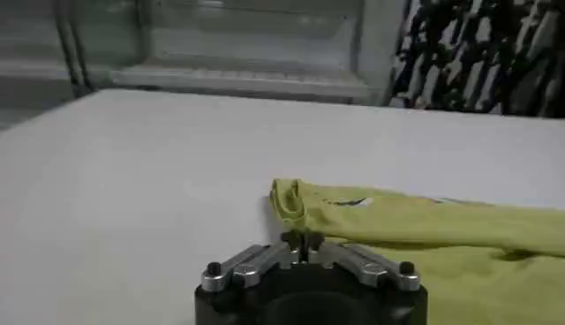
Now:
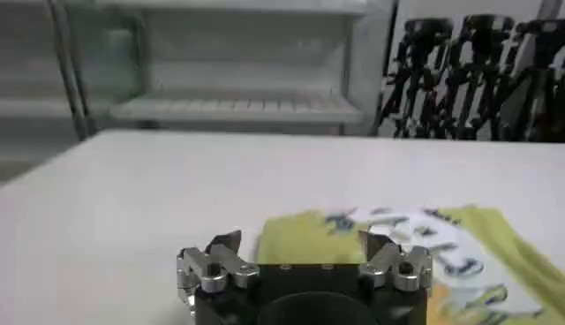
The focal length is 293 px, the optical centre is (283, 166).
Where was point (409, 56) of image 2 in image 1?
[423, 31]
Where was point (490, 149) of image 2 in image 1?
[507, 124]
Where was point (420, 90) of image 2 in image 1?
[433, 67]
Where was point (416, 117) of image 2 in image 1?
[427, 95]
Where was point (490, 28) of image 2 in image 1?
[511, 3]
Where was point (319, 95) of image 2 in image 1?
[326, 70]
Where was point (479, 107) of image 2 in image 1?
[492, 87]
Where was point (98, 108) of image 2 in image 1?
[97, 73]
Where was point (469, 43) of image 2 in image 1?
[487, 20]
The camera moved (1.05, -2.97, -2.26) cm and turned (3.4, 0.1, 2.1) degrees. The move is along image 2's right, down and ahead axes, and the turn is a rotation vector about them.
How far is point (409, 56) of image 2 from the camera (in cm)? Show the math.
Same point in image 1: (423, 31)
Lens distortion: small
Corrected for the turn = (423, 31) rotated by (-3.4, -0.1, -2.1) degrees = (414, 47)
Shift in y = 47 - 56 = -9 px, too small to triangulate
Depth by eye ~ 119.0 cm
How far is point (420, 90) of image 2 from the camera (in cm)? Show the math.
Same point in image 1: (433, 67)
Lens distortion: small
Corrected for the turn = (433, 67) rotated by (-3.4, -0.1, -2.1) degrees = (426, 81)
Shift in y = 81 - 90 = -9 px, too small to triangulate
Depth by eye ~ 114.0 cm
